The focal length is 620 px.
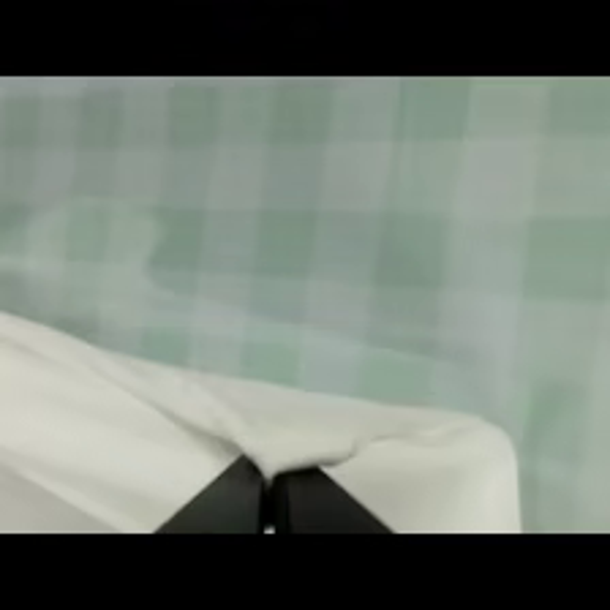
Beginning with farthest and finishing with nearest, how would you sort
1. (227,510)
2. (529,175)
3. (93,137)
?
1. (93,137)
2. (529,175)
3. (227,510)

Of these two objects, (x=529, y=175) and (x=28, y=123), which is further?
(x=28, y=123)

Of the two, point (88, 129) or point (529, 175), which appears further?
point (88, 129)

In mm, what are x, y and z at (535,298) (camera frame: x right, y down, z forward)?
(134, -20, 310)

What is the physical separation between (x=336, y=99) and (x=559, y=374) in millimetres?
190

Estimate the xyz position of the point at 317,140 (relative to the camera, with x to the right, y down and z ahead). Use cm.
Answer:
(3.0, -11.4, 35.8)

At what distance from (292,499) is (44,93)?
39.4cm

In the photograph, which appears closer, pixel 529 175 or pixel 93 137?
pixel 529 175

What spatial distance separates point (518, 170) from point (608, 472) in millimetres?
153

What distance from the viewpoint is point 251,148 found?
0.379m

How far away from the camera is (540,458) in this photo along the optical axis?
31.5 centimetres

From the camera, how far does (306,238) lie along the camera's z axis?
364 millimetres

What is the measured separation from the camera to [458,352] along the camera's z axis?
1.072 feet

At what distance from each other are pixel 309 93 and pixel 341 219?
0.075m

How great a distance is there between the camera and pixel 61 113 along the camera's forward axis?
0.437 m

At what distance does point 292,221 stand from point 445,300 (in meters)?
0.101

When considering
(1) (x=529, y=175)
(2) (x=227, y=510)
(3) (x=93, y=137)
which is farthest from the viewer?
(3) (x=93, y=137)

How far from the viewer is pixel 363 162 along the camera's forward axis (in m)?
0.346

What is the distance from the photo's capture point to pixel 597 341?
30.0 cm

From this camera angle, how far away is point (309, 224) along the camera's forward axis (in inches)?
14.29

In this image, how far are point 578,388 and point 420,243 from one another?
10.6cm

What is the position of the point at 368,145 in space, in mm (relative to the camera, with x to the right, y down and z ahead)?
(57, -107, 345)

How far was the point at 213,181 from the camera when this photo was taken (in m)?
0.390
